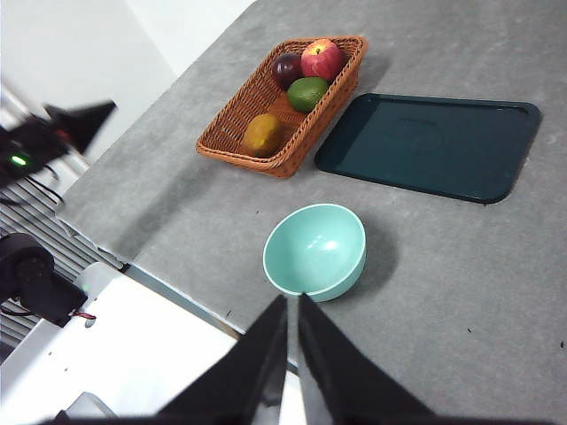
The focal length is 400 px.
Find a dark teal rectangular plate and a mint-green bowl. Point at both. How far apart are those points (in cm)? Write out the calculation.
Dark teal rectangular plate: pixel (454, 148), depth: about 51.3 cm
Mint-green bowl: pixel (315, 248), depth: about 50.0 cm
Offset in the image plane: about 21.8 cm
Depth offset = 51.3 - 50.0 = 1.3 cm
Total distance = sqrt(offset in the image plane^2 + depth offset^2) = sqrt(21.8^2 + 1.3^2) = 21.8 cm
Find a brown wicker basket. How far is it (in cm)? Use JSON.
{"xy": [260, 96], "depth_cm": 71.0}
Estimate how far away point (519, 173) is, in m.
0.46
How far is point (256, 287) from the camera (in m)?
0.51
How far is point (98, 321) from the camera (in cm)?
57.4
